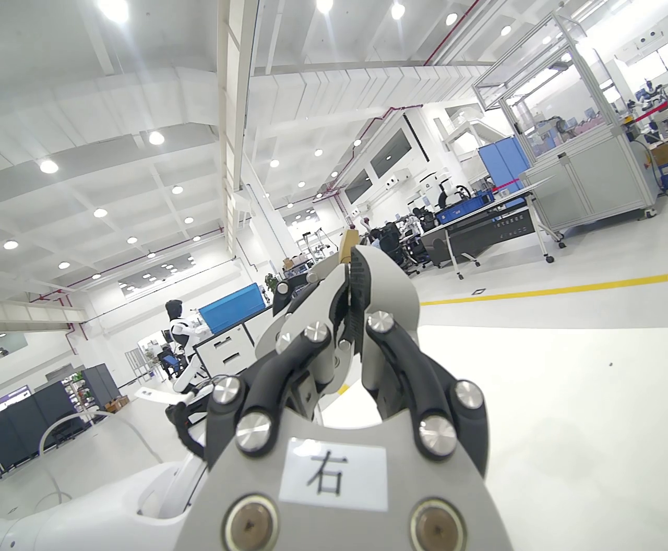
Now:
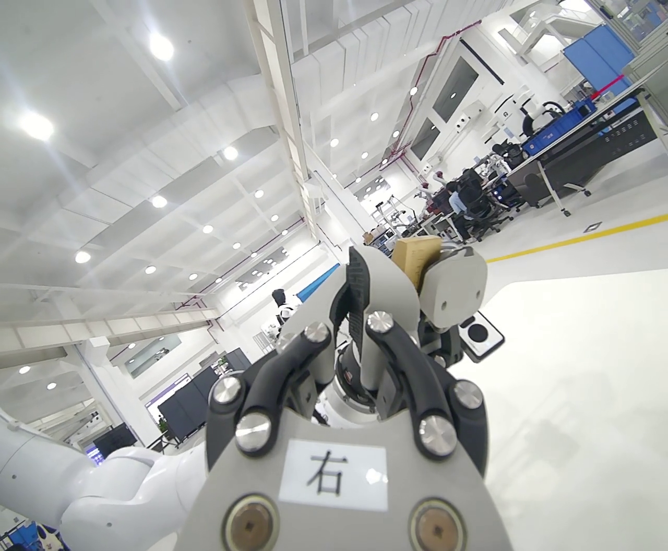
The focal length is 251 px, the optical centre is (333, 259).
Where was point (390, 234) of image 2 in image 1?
[311, 264]
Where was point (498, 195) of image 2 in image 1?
[410, 250]
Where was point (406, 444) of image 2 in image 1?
on the gripper
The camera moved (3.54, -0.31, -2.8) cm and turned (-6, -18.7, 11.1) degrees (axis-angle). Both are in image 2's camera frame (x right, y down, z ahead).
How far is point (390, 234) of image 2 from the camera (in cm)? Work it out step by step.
Match in image 1: (311, 264)
Lens distortion: small
With the camera's turn undone = (311, 264) rotated by (6, 18.7, -11.1) degrees = (393, 234)
Disparity in x = 393 − 390 = 3 px, too small to triangulate
Depth by eye ≈ 560.2 cm
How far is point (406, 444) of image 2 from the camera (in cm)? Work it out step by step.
Match in image 1: it moves with the camera, so can't triangulate
Depth by eye ≈ 6.4 cm
